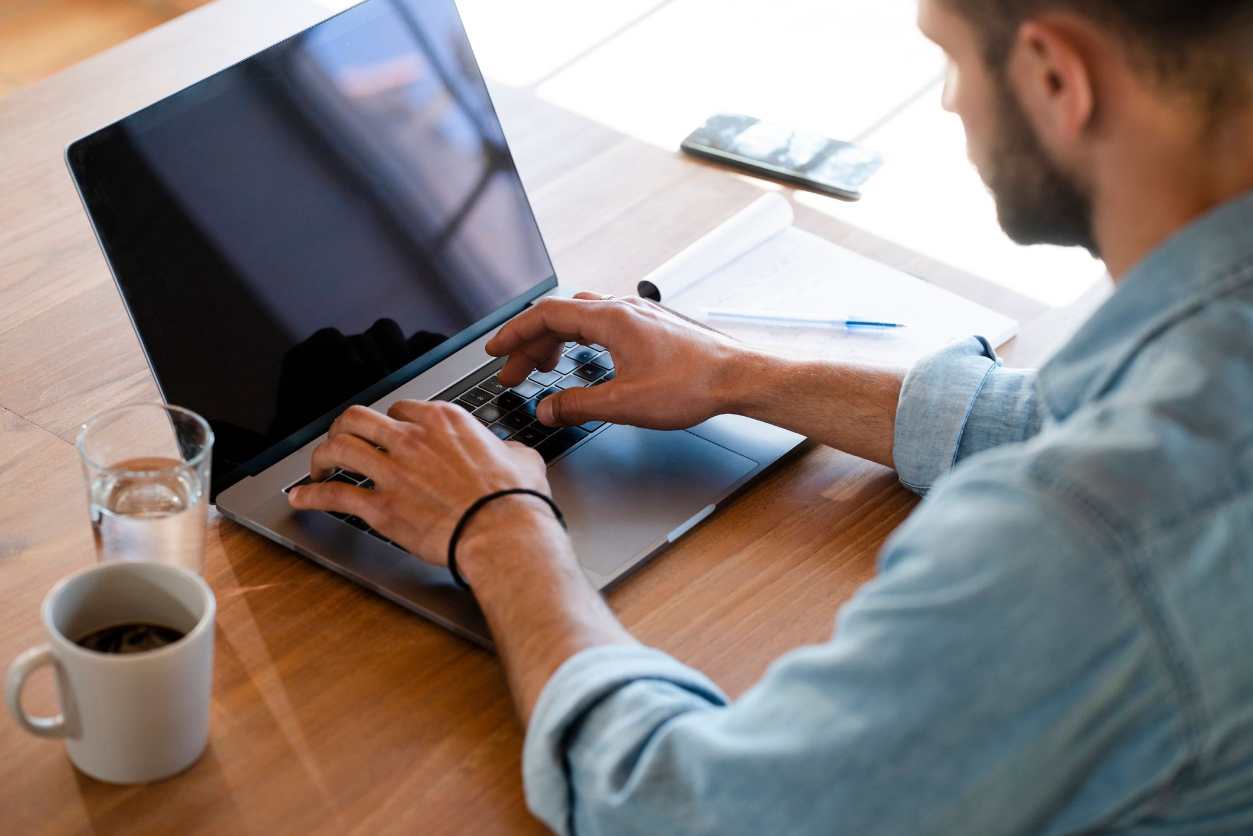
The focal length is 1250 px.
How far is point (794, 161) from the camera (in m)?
1.539
